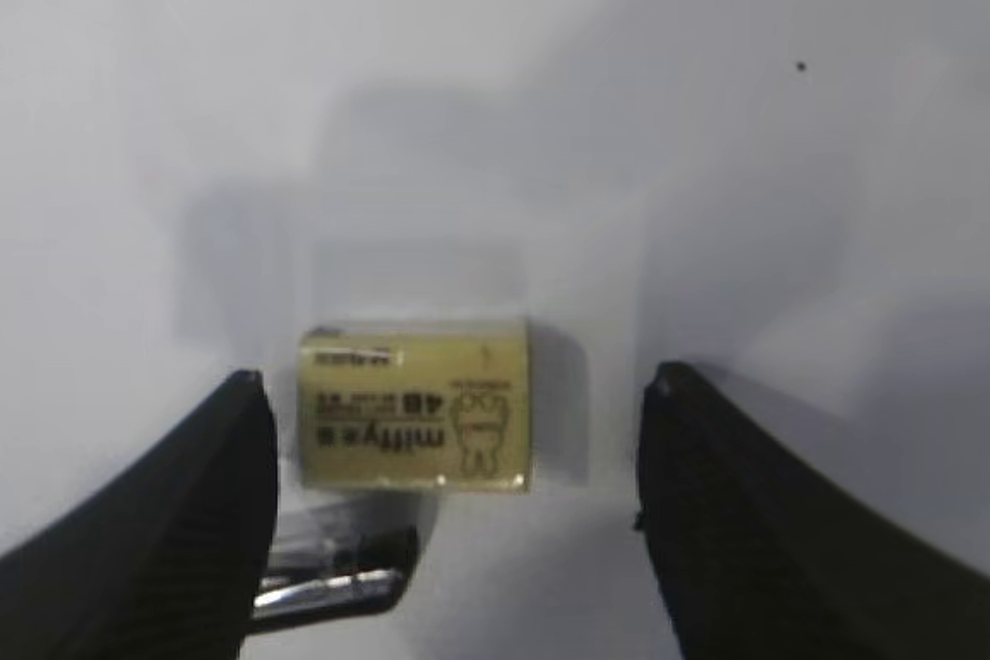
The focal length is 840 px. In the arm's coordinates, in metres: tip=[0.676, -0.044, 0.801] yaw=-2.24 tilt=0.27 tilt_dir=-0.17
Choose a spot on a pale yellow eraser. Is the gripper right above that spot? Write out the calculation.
Pale yellow eraser: pixel (411, 407)
Where the gripper would land: (455, 392)
Error right in the image ≈ -0.005 m
Error up in the image ≈ 0.001 m
Image right, in the arm's axes = (cos(yaw), sin(yaw)) = (cos(-2.24), sin(-2.24)) = (-0.620, -0.784)
Image up, in the arm's axes = (-sin(yaw), cos(yaw)) = (0.784, -0.620)
Move = error right × image right + error up × image up = -0.005 × (-0.620, -0.784) + 0.001 × (0.784, -0.620) = (0.004, 0.003) m
Target = tip + move = (0.676, -0.044) + (0.004, 0.003) = (0.680, -0.041) m
Distance to move = √(0.004² + 0.003²) = 0.005 m
Lined up (within 0.02 m)? 0.005 < 0.02, so yes
